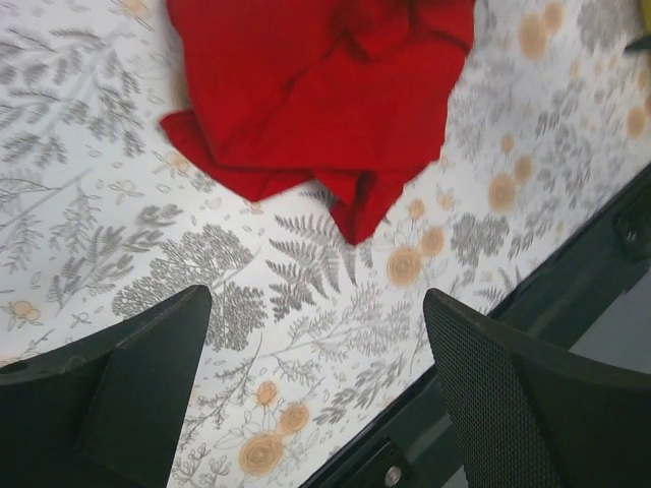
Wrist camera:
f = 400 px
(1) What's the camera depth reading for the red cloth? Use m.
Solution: 0.302
